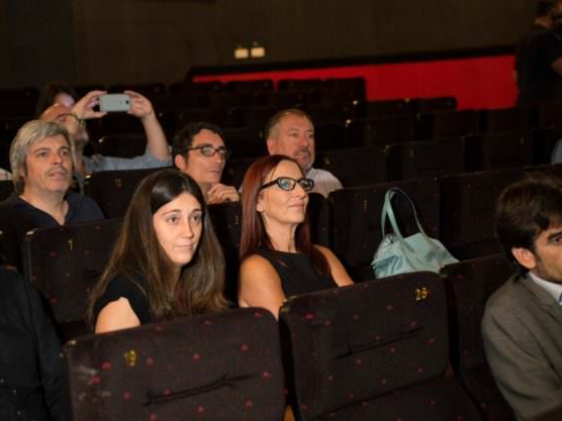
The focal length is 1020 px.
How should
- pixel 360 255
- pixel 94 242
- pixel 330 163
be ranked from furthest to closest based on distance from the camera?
pixel 330 163
pixel 360 255
pixel 94 242

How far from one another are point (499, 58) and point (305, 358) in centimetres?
1081

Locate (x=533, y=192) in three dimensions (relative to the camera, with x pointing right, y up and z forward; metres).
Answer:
(0.68, 0.05, 2.78)

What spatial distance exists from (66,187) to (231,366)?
184 centimetres

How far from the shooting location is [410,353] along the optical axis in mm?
2520

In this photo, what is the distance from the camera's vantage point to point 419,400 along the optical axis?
2527 mm

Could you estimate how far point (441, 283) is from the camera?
2.59m

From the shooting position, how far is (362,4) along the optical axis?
1449 cm

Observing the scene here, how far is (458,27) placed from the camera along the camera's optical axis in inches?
527

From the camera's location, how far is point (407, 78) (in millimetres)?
13572

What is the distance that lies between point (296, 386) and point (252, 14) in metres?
13.5

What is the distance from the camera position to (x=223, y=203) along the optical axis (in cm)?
356

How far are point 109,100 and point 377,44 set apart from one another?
9738mm

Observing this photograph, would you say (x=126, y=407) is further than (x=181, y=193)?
No

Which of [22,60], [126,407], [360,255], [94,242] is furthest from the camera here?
[22,60]

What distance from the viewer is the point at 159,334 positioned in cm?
208

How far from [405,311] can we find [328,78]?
11382 mm

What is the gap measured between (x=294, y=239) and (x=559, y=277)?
3.09 ft

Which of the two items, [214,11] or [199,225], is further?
[214,11]

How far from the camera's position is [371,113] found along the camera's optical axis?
358 inches

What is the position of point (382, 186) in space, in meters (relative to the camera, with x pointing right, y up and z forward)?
(0.40, 0.10, 4.03)

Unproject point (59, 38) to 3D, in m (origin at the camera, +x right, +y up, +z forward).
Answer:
(-2.63, 2.04, 12.06)

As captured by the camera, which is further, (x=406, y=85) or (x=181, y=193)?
(x=406, y=85)
